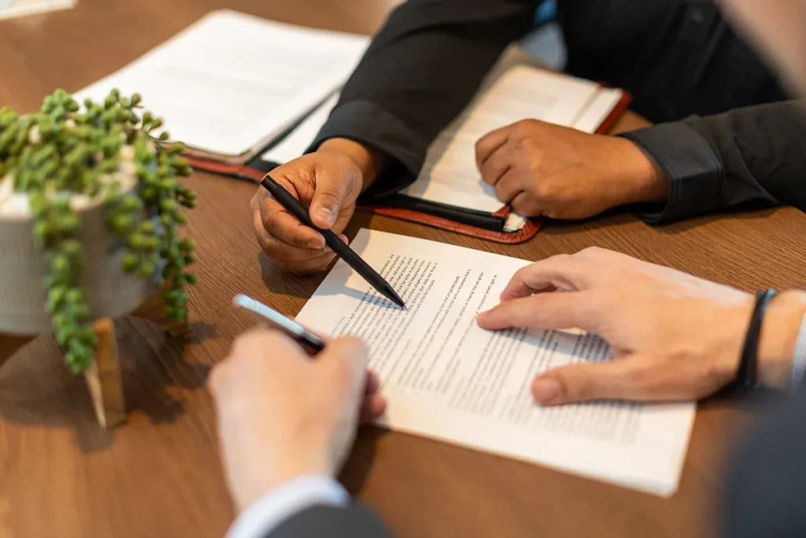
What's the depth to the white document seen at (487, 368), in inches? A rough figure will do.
Around 29 in
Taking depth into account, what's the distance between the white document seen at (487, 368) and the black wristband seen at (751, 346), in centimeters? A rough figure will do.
Around 17 cm
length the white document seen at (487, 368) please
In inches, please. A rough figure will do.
Around 10 in
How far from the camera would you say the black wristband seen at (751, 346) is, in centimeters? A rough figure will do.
Around 70 cm
